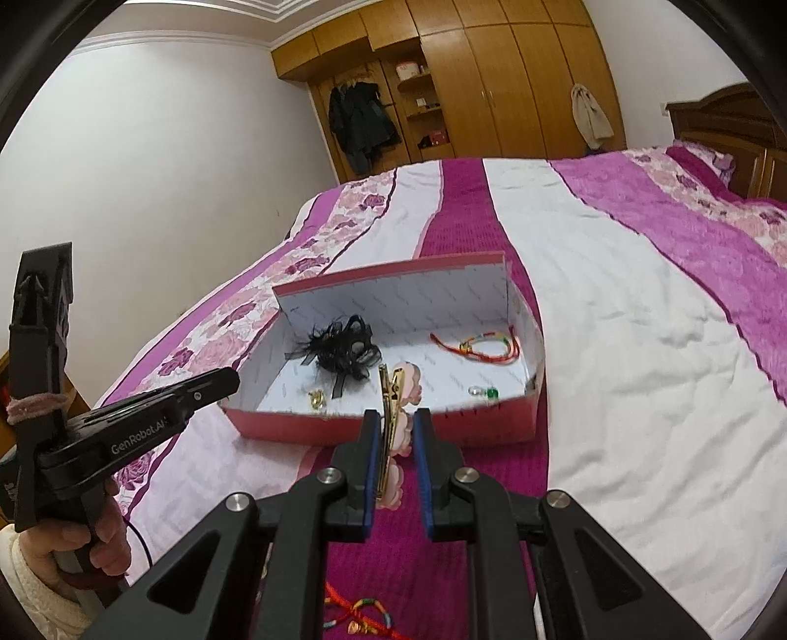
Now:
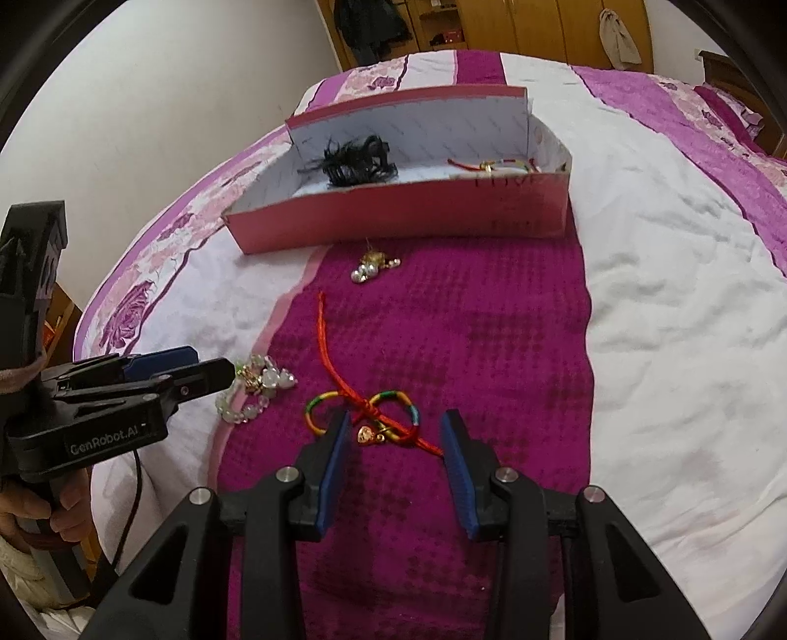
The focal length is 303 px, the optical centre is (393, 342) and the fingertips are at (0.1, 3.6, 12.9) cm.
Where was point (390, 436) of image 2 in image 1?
[371, 630]
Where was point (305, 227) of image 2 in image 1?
[295, 433]
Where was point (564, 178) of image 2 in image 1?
[533, 399]
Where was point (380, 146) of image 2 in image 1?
[363, 330]
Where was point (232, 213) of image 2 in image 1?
[228, 406]
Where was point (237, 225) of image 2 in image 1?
[233, 416]
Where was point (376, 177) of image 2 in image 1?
[360, 362]
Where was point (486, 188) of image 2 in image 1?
[455, 418]
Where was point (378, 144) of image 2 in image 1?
[361, 326]
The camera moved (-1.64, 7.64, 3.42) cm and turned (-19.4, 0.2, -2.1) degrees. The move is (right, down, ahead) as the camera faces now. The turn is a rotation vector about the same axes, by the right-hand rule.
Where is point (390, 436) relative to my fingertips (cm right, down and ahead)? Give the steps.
Match in image 1: (371, 630)
Lens distortion: too large to triangulate
Depth by eye ~ 12.3 cm
Right of the camera ~ -0.1 cm
Down from the camera ~ 4.0 cm
From the fingertips = (right, down, depth) - fingertips = (-0.1, 4.0, 12.3) - (0.1, 3.6, 12.9) = (-0.2, 0.4, -0.6) cm
Between the fingers? yes
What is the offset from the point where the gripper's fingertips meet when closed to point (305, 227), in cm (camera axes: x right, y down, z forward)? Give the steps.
Match in image 1: (295, 433)
Lens distortion: too large to triangulate
Depth by eye ~ 20.7 cm
Right of the camera ~ -6.6 cm
Down from the camera ~ -8.6 cm
From the fingertips = (right, down, depth) - fingertips = (-6.6, -8.6, 20.7) - (0.1, 3.6, 12.9) = (-6.7, -12.2, 7.8) cm
Between the fingers? no
